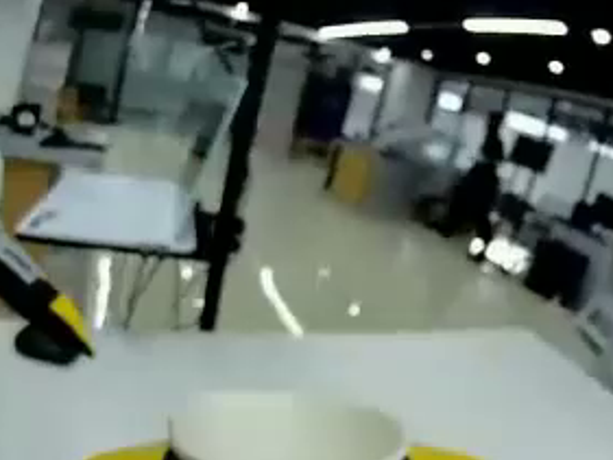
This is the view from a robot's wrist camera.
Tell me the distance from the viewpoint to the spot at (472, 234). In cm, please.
510.9
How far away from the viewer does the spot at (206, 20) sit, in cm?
527.8
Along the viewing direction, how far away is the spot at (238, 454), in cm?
9.5
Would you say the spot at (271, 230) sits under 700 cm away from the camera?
yes
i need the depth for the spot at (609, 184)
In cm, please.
440.7
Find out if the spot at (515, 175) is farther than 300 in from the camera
no
